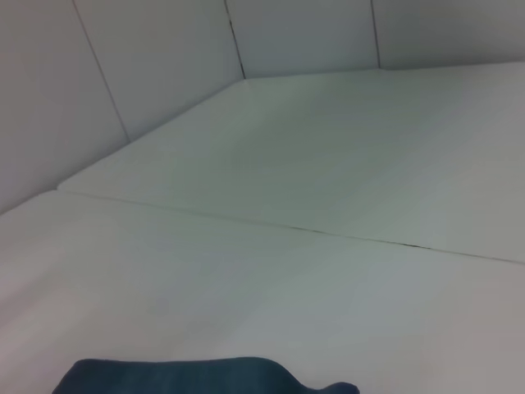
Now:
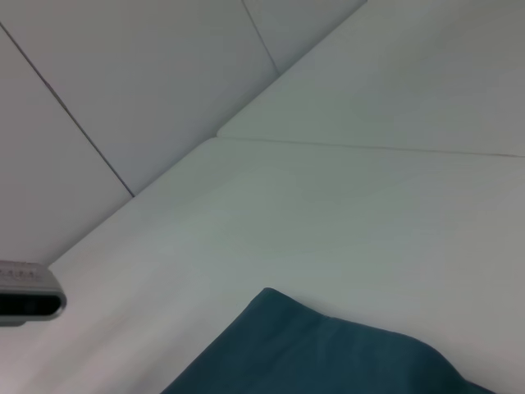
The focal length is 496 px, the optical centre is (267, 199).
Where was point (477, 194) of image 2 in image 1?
[274, 255]
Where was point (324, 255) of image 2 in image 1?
[142, 301]
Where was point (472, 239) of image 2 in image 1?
[263, 289]
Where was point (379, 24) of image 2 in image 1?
[225, 113]
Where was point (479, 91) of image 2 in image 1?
[290, 178]
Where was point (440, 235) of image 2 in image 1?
[241, 286]
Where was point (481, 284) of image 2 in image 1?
[263, 324]
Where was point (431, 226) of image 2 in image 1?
[235, 278]
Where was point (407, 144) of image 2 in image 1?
[229, 213]
